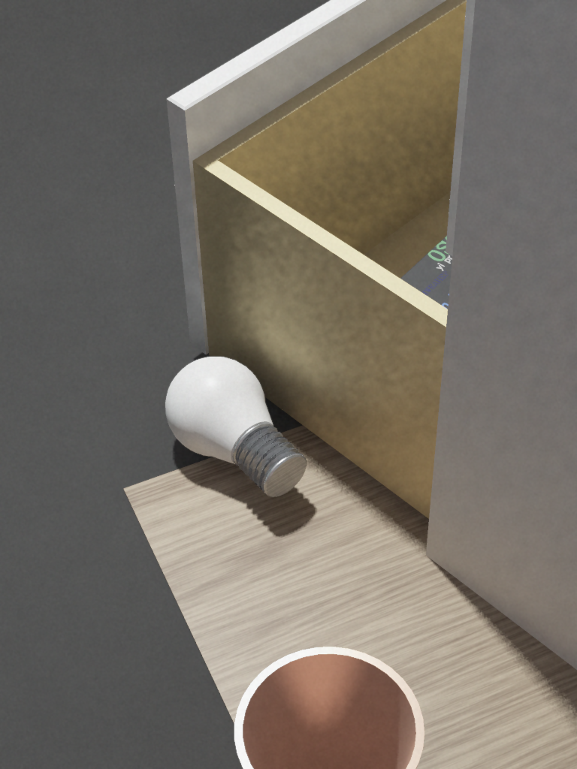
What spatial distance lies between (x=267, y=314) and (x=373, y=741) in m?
0.21

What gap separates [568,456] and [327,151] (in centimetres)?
23.6

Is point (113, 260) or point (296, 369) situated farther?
point (113, 260)

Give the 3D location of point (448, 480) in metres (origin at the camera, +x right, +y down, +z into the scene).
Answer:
(0.069, 0.041, 0.635)

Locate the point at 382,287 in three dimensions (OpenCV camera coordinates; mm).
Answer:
(39, -40, 613)

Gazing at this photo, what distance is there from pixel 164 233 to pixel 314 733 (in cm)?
34.8

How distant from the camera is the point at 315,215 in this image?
2.466 feet

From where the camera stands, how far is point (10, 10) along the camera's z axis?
3.244 feet

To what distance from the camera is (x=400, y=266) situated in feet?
2.63

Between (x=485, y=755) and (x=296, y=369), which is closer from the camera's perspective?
(x=485, y=755)

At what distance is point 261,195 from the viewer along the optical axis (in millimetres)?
651

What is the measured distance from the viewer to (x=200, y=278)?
28.39 inches

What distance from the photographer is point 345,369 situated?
2.201 ft

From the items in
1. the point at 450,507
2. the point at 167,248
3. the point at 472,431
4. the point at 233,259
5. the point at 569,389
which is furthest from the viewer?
the point at 167,248

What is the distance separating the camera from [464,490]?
0.63 m

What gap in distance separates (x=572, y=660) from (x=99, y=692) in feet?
0.68

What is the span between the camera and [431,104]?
0.78 m
